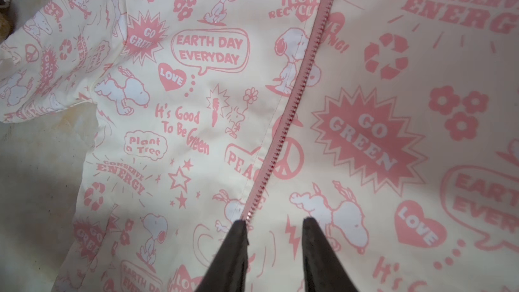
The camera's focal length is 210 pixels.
Question: For a straight-on approach to the pink zipper at x=298, y=87, what lateral and vertical repositioning does the gripper need first? Report lengths in centimeters.
Answer: 2.0 centimeters right, 3.2 centimeters up

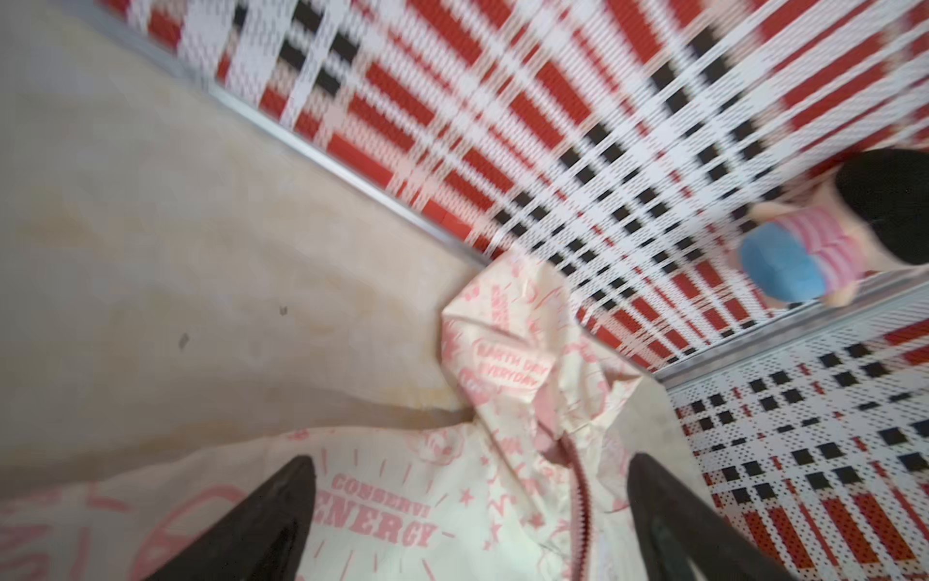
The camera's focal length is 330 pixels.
Question: For a straight-on approach to the zipper at x=584, y=502, what lateral and vertical repositioning does the gripper need first? Report lengths in centimeters.
Answer: 9.0 centimeters right, 16.9 centimeters down

